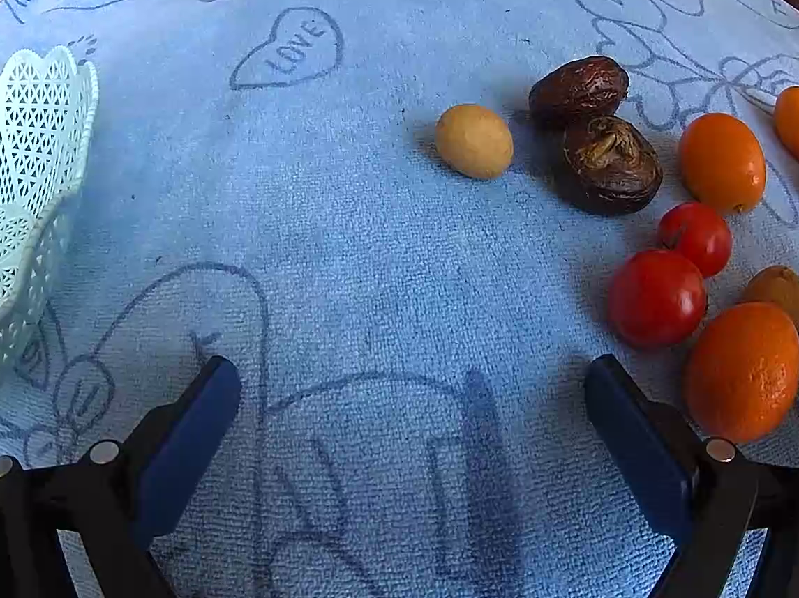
- Taking the blue towel @ 411,500 as the reference point, is the orange @ 721,151 to the right or to the left in the picture?
= right
- The small tan fruit @ 473,136 stays put; if you carried the orange @ 721,151 there, would you move it right or left across the image?
= left
- Is the blue towel @ 411,500 supposed to come closer to the camera or go farther from the camera to get to the small tan fruit @ 473,136?
= farther
- If the gripper fingers can only open to 6 cm, is the small tan fruit @ 473,136 too wide to fit between them?
= No
